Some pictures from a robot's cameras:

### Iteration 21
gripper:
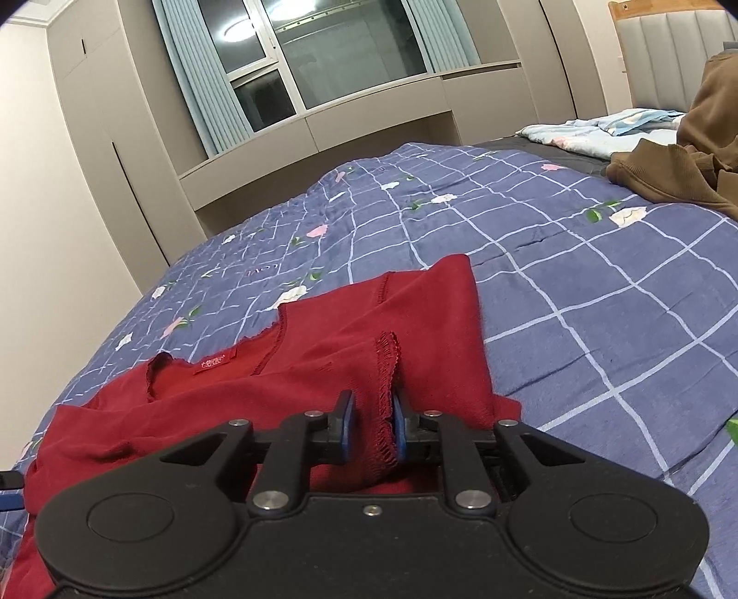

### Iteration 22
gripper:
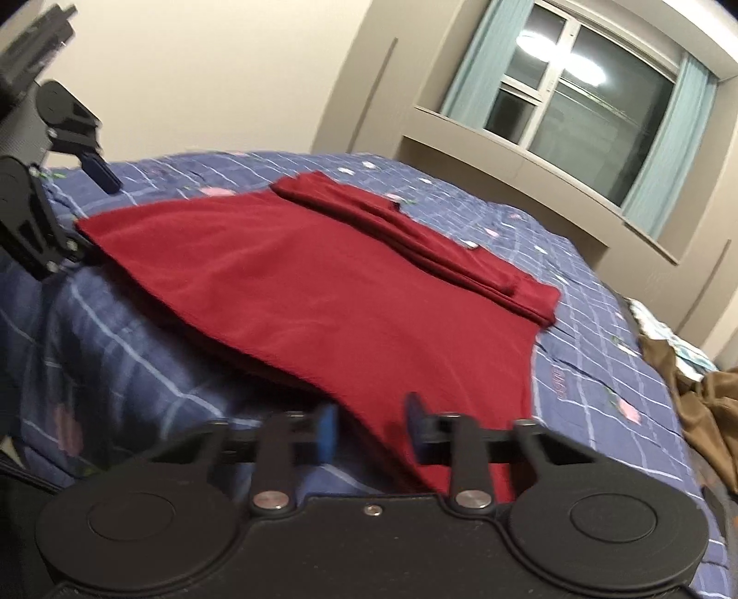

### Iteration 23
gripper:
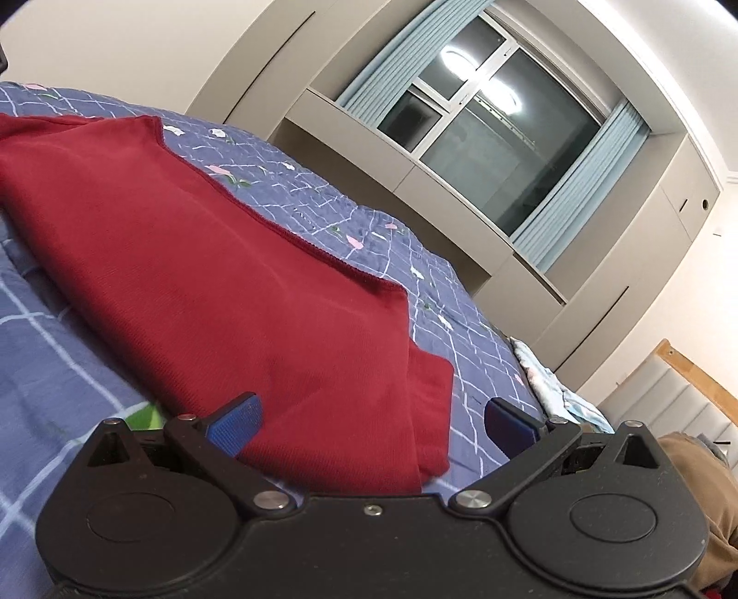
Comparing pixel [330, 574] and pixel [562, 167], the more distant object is pixel [562, 167].
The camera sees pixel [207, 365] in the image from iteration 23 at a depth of 14.0 centimetres.
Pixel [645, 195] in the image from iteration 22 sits 170.6 centimetres from the camera.
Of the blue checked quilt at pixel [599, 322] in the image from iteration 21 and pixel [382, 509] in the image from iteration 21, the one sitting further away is the blue checked quilt at pixel [599, 322] in the image from iteration 21.
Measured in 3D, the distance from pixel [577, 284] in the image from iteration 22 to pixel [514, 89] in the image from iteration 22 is 203.6 centimetres.
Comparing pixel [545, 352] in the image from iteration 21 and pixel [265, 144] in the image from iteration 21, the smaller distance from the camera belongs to pixel [545, 352] in the image from iteration 21.
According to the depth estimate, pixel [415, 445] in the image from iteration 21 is 9.7 centimetres from the camera.
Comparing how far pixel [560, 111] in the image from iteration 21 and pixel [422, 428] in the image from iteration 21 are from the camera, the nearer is pixel [422, 428] in the image from iteration 21.
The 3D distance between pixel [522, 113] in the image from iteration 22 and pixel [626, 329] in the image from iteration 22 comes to 215.8 centimetres.
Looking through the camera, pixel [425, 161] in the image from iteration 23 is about 221.0 centimetres away.
